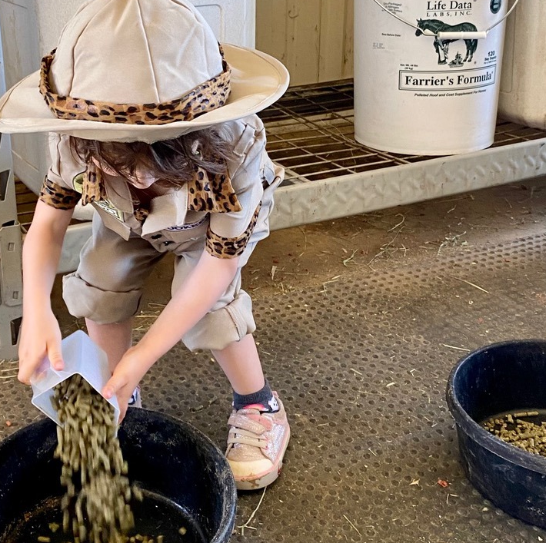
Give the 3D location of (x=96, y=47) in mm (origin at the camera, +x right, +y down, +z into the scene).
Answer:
(-178, -227, 867)

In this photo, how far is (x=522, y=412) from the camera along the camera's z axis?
1.36m

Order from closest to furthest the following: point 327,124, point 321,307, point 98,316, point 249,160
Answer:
point 249,160
point 98,316
point 321,307
point 327,124

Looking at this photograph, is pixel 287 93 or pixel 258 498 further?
pixel 287 93

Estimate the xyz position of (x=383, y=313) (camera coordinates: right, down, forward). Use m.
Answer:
(0.22, 0.09, 1.70)

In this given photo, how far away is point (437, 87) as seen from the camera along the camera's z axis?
73.0 inches

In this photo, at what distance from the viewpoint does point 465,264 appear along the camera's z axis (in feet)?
6.36

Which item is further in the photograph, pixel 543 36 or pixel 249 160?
pixel 543 36

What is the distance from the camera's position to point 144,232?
1.01 meters

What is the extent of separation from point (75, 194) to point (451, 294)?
953 mm

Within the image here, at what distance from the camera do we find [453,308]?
1.73 metres

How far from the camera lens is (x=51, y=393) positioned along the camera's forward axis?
3.31ft

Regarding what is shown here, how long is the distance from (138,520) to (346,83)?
171cm

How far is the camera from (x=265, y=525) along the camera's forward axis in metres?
1.14

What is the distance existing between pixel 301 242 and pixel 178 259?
36.6 inches

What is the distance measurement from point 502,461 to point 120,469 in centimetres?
50

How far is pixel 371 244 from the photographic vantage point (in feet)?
6.77

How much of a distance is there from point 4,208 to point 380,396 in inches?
27.8

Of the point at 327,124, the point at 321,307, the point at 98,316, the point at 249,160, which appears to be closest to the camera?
the point at 249,160

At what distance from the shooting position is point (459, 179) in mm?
1900

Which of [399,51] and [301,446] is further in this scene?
[399,51]

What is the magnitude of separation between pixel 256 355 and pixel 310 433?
0.17m

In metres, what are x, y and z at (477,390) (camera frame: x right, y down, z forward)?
(0.32, 0.18, 1.31)
